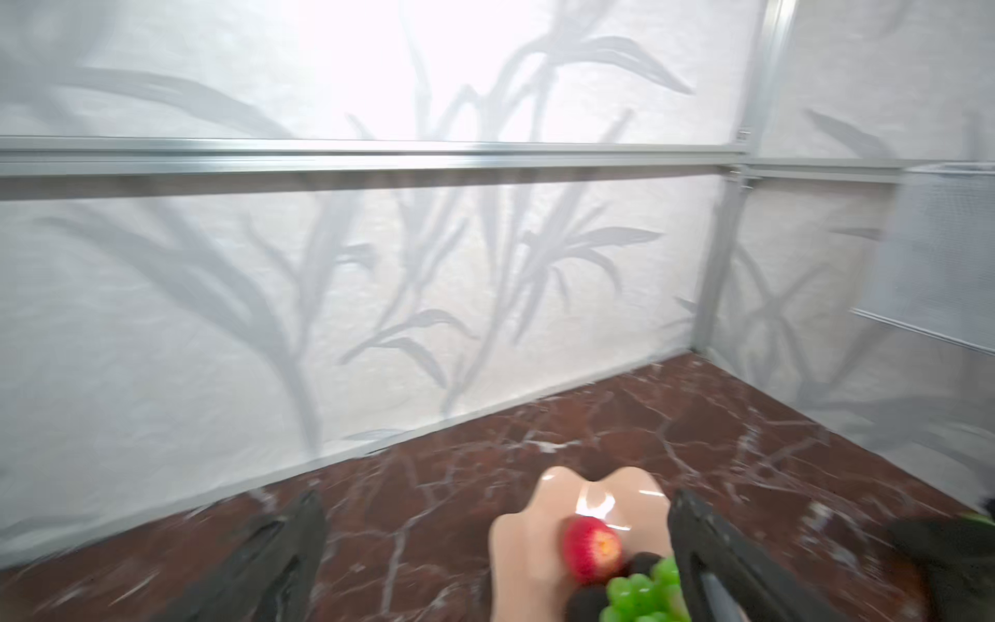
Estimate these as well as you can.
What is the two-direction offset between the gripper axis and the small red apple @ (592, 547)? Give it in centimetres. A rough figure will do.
Right 9 centimetres, down 25 centimetres

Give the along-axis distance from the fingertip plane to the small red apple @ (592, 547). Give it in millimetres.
139 millimetres

